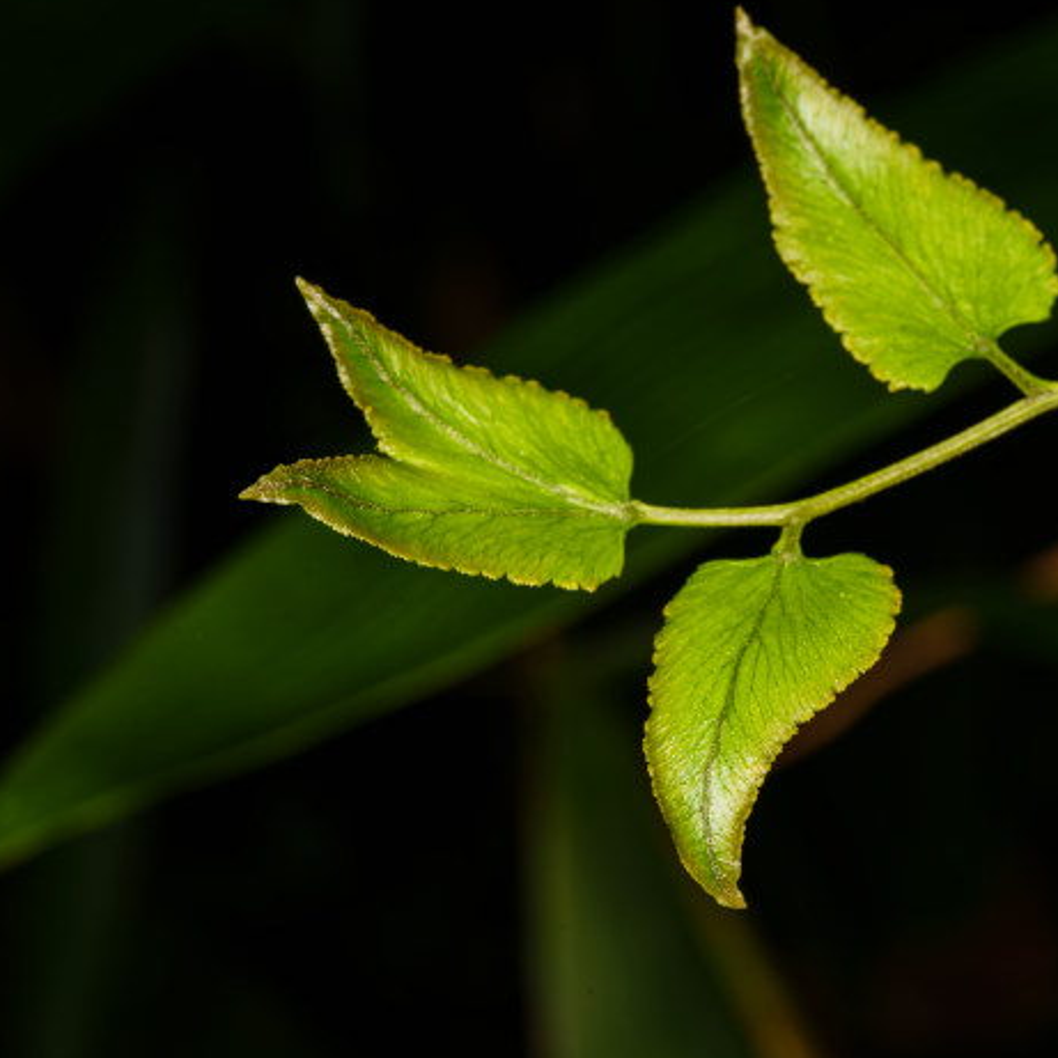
- Figure out the length of the small green leaflet @ x=464, y=467.
- 25 mm
- For a two-finger grasp, how wide is the small green leaflet @ x=464, y=467?
- 12 mm
- Please determine how far apart the green leaf @ x=694, y=409 and the small green leaflet @ x=464, y=467 are.
- 34 mm
- In this image, which is closer: the small green leaflet @ x=464, y=467 or the green leaf @ x=694, y=409?
- The small green leaflet
